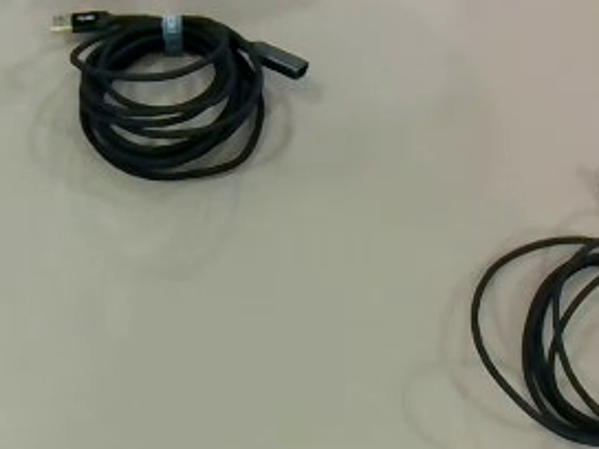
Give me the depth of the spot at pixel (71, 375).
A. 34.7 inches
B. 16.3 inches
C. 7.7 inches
B

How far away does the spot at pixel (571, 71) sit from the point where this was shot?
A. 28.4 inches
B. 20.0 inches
B

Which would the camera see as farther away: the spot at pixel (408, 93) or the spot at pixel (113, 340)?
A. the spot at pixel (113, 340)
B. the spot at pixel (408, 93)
B

